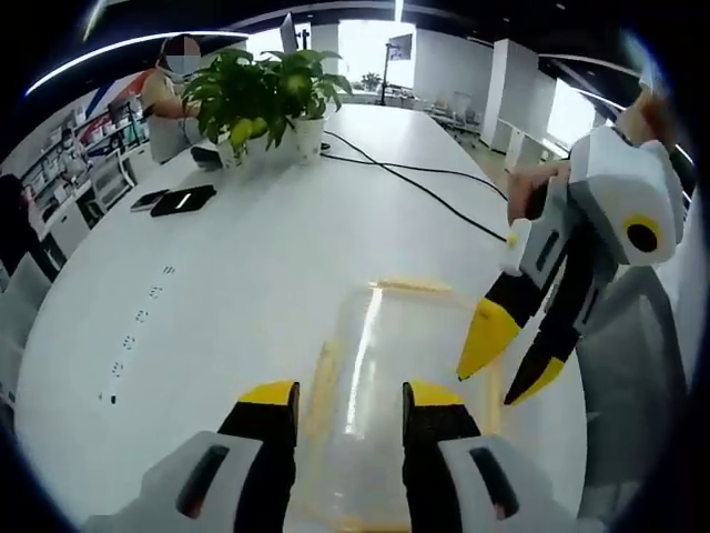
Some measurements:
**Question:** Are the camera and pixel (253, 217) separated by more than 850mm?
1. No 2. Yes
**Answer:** 1

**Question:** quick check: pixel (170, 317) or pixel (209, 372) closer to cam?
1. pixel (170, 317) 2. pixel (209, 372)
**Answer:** 2

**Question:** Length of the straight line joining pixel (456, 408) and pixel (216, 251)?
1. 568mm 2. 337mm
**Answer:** 2

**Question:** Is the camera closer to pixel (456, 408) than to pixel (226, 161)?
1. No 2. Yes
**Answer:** 2

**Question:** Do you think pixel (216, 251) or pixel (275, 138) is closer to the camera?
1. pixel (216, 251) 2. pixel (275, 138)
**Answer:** 1

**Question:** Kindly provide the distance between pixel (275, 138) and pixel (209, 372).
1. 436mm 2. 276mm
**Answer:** 1

